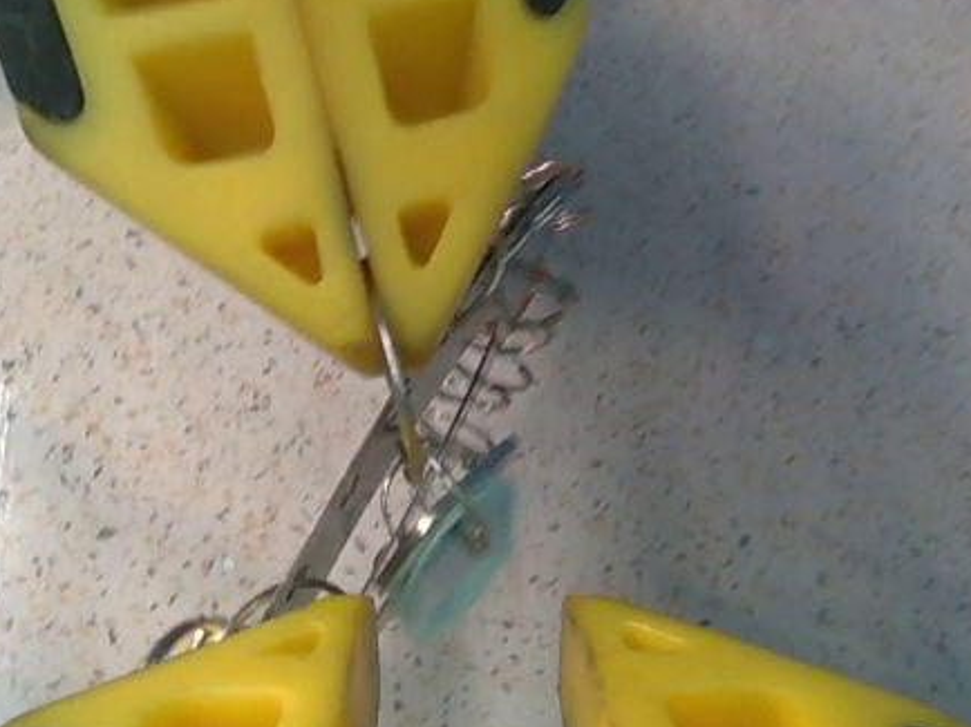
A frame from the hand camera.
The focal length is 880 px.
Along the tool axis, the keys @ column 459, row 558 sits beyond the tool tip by 0.133 metres.
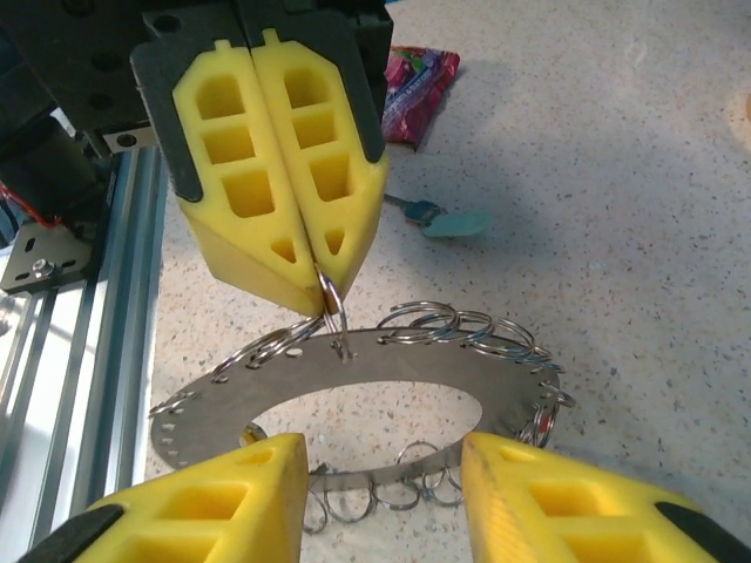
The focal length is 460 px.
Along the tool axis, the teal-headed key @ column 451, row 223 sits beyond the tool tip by 0.231 metres.
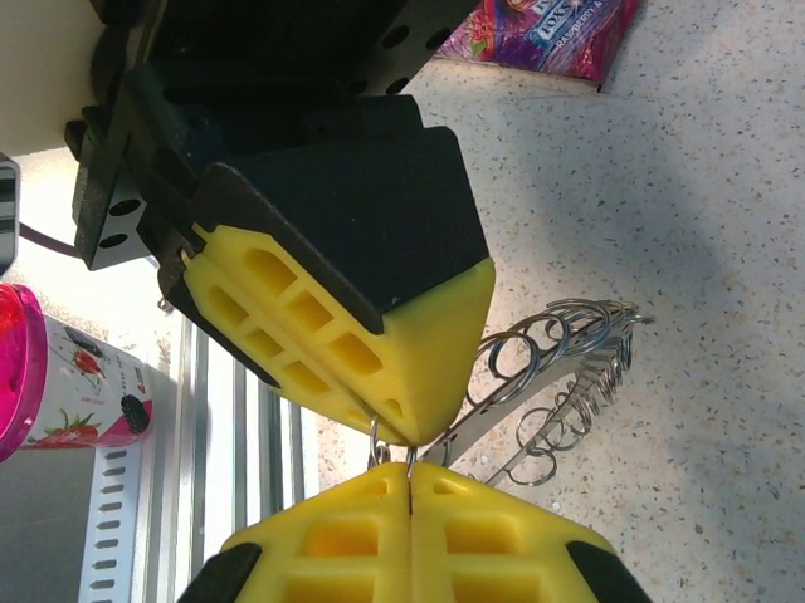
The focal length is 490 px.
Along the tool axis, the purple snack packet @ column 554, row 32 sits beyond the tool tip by 0.290 metres.
